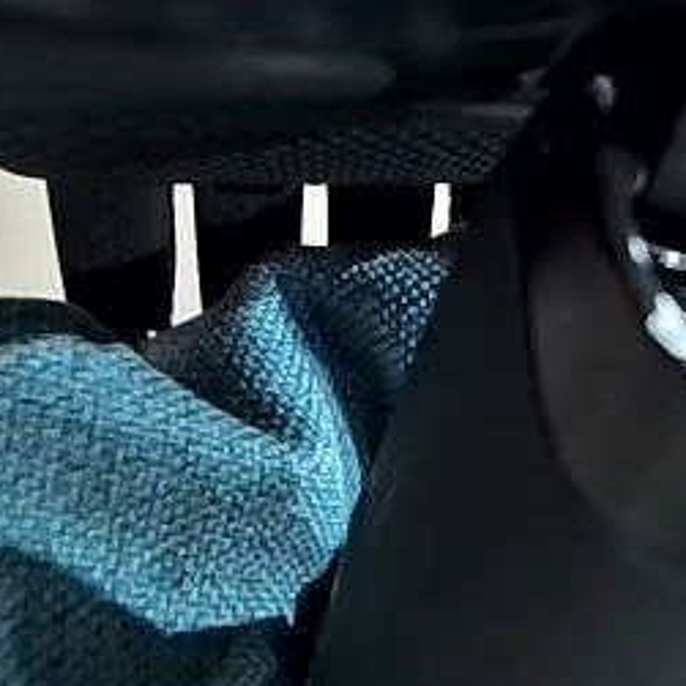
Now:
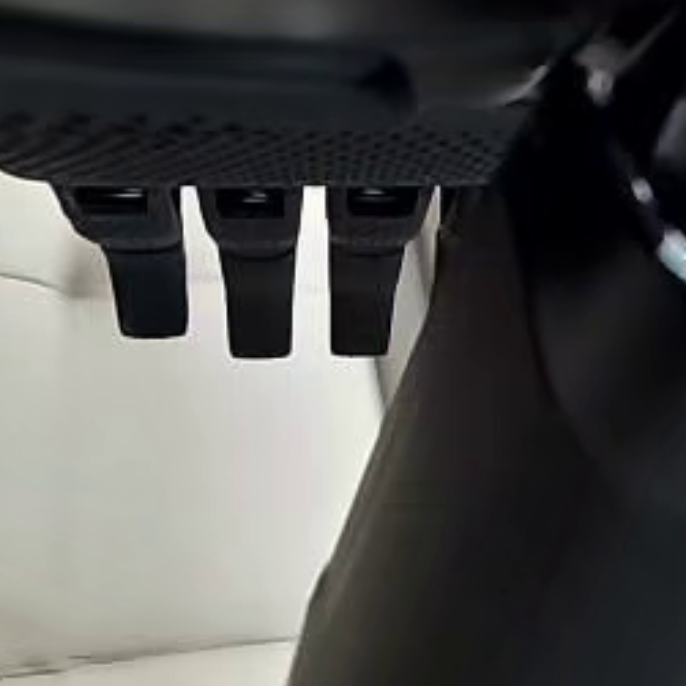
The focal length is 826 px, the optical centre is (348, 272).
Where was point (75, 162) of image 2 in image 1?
on the gripper
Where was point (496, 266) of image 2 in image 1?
on the gripper
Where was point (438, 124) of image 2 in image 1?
on the gripper
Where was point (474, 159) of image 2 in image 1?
on the gripper
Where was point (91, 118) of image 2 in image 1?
on the gripper
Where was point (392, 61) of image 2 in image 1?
on the gripper
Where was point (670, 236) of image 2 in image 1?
on the gripper
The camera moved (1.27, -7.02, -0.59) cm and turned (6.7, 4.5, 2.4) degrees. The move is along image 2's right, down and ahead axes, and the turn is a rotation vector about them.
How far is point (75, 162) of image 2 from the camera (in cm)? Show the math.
In image 1: it moves with the camera, so can't triangulate
Depth ~ 8.8 cm
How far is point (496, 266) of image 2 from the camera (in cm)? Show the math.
In image 1: it moves with the camera, so can't triangulate
Depth ~ 8.6 cm
